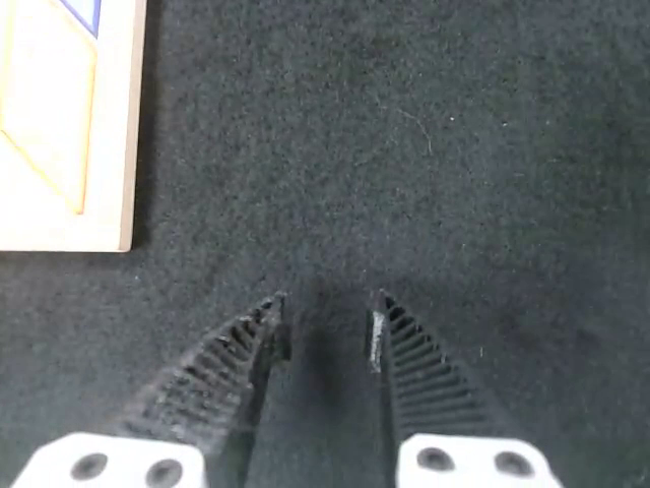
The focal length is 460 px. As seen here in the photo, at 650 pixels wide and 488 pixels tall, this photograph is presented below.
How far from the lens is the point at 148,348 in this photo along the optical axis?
0.464 ft

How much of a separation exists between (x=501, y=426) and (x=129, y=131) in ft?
0.412

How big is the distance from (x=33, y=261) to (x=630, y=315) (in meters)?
0.188

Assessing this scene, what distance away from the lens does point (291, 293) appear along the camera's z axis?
0.145 meters

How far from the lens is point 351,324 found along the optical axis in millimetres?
144

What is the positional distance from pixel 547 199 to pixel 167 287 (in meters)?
0.123

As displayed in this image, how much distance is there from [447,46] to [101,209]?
0.118 meters

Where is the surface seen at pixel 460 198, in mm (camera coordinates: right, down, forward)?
(40, -15, 146)

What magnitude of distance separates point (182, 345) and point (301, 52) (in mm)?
100

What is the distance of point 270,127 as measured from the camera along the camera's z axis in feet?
0.479

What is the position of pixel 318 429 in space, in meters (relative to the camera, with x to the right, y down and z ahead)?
(-0.005, 0.057, 0.143)

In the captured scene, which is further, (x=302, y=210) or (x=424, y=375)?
(x=302, y=210)

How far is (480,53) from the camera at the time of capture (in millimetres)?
149

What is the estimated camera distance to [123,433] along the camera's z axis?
0.261 ft

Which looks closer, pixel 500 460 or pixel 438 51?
pixel 500 460

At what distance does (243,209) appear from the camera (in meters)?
0.145

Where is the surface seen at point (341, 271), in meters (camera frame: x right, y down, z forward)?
(0.002, 0.009, 0.144)

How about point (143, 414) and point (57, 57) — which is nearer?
point (143, 414)

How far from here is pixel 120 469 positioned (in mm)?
71

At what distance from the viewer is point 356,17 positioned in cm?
14.9

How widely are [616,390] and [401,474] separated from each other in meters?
0.106
